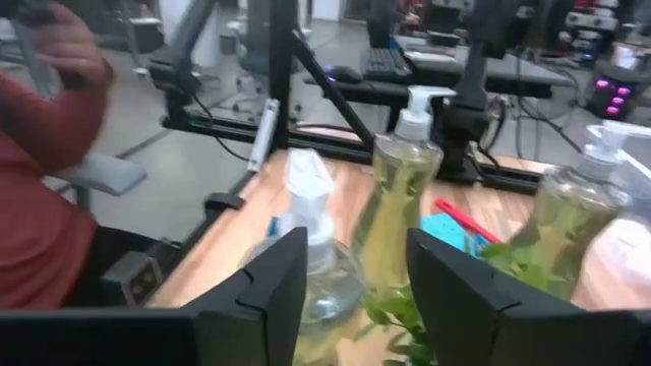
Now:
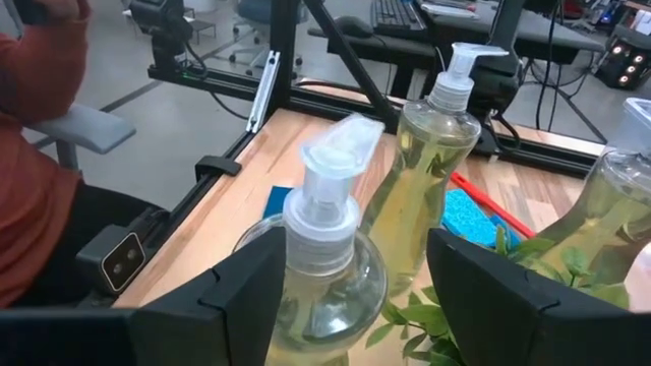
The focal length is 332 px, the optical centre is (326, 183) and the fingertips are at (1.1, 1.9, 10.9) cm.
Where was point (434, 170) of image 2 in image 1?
[408, 190]
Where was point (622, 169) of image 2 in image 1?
[557, 181]
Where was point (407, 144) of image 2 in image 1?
[382, 170]
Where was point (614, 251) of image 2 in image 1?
[566, 253]
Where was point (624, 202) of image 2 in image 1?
[565, 210]
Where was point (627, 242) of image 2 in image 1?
[575, 244]
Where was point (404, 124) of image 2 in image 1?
[378, 153]
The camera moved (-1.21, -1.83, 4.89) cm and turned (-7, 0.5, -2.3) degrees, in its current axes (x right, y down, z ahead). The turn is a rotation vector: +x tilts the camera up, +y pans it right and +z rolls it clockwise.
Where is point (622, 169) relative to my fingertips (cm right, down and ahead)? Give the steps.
Same point in image 1: (557, 181)
Lens distortion: small
With the camera's turn undone = (557, 181) rotated by (7, -0.5, 2.3) degrees = (555, 150)
Parallax in x = 555 - 622 = -67 px
Pixels from centre = 555 - 326 = 229 px
Depth = (focal length * move right - pixels from centre * move ahead) / parallax = (332 * (-1.21) - 229 * 4.89) / (-67) = (-401.72 - 1119.81) / (-67) = -1521.53 / (-67) = 22.7 cm
Right of the camera ~ 20.5 cm
Down from the camera ~ -1.0 cm
From the fingertips = (right, down, depth) - fingertips = (20.5, -1.0, 22.7) - (1.1, 1.9, 10.9) = (19.4, -2.9, 11.8) cm
Between the fingers? no
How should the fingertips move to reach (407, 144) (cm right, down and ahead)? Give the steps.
Same point in image 1: (382, 170)
Lens distortion: small
With the camera's turn undone = (382, 170) rotated by (7, -0.5, 2.3) degrees = (381, 131)
Parallax in x = 381 - 407 = -26 px
Pixels from centre = 381 - 326 = 55 px
Depth = (focal length * move right - pixels from centre * move ahead) / parallax = (332 * (-1.21) - 55 * 4.89) / (-26) = (-401.72 - 268.95) / (-26) = -670.67 / (-26) = 25.8 cm
Right of the camera = (x - centre x) * depth / focal length = (407 - 326) * 25.8 / 332 = 6.3 cm
Down from the camera = (y - centre y) * depth / focal length = (144 - 183) * 25.8 / 332 = -3.0 cm
From the fingertips = (right, down, depth) - fingertips = (6.3, -3.0, 25.8) - (1.1, 1.9, 10.9) = (5.2, -4.9, 14.9) cm
Between the fingers? no
